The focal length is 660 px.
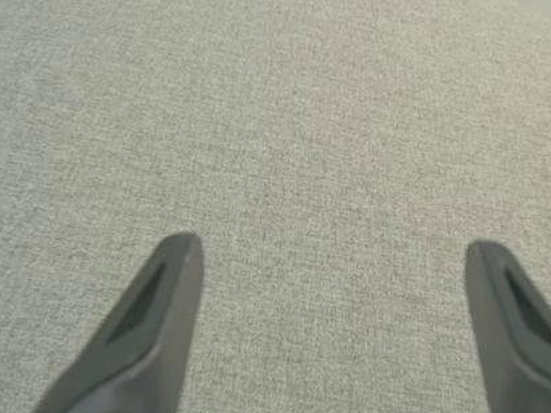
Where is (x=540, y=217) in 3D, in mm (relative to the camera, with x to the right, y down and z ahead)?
(109, 5, 261)

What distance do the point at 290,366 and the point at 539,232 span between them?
121 millimetres

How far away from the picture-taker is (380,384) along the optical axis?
0.201m

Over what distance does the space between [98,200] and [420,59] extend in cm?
18.4

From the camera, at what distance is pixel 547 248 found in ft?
0.818

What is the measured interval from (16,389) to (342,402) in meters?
0.094

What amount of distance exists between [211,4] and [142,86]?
82 mm

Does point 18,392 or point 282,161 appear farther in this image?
point 282,161

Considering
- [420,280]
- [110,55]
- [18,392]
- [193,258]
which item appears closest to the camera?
[193,258]

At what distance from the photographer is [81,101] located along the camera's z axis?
0.865 ft

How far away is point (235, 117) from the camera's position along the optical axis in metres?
0.271

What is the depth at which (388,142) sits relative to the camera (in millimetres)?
277

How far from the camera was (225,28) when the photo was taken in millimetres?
319

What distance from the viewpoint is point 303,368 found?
0.654 ft

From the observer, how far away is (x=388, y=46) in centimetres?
33.5

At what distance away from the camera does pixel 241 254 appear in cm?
22.4

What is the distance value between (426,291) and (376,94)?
0.110 metres

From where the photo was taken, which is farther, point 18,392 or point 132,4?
point 132,4

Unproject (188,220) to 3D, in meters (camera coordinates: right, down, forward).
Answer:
(-0.030, 0.005, 0.230)

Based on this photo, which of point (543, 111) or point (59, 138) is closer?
point (59, 138)

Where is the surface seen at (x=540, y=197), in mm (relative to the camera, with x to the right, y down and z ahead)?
(112, -4, 269)

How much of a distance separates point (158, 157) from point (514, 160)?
0.153 meters

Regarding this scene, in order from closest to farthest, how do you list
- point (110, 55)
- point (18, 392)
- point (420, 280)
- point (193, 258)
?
point (193, 258)
point (18, 392)
point (420, 280)
point (110, 55)
